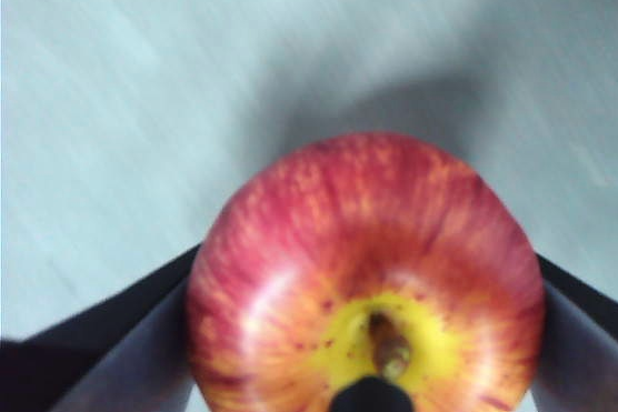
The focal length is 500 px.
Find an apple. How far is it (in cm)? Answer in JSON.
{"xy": [367, 258], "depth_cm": 8.3}
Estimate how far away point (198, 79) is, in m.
0.14
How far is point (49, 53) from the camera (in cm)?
14.4
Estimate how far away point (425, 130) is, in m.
0.14
